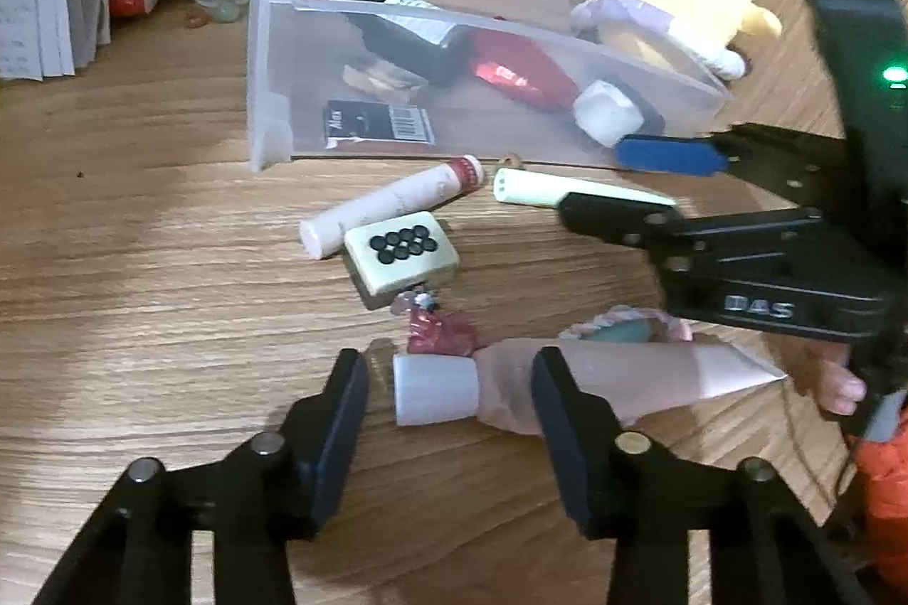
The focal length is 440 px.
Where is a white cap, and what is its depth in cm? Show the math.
Position in the image: (437, 388)
Endpoints: (394, 389), (479, 389)
Span in pixels = 479 - 394 = 85 px
Actual span: about 2.4 cm
Distance = focal length * actual span / span in pixels = 440 * 2.4 / 85 = 12.4 cm
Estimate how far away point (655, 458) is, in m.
0.07
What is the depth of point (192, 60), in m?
0.21
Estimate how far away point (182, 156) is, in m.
0.16
